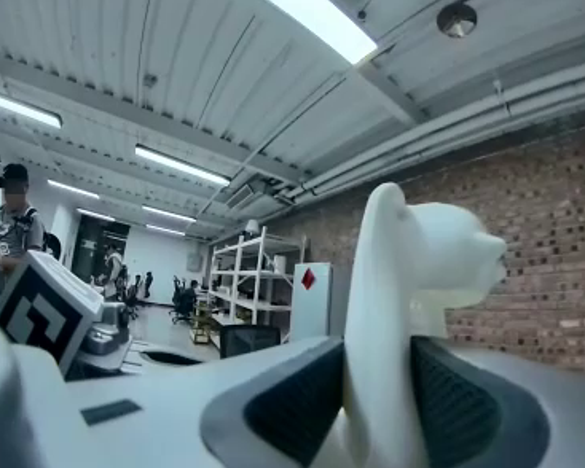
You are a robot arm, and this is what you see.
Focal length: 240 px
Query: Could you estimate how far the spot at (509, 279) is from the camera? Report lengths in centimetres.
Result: roughly 109.0 centimetres
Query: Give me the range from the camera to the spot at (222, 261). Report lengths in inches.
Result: roughly 207.1 inches
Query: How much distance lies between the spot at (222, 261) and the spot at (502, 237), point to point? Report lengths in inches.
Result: roughly 196.5 inches
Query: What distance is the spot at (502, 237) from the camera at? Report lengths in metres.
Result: roughly 1.166 metres
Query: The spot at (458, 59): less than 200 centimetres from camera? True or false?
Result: true
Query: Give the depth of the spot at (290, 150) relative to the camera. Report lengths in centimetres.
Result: roughly 277.4 centimetres
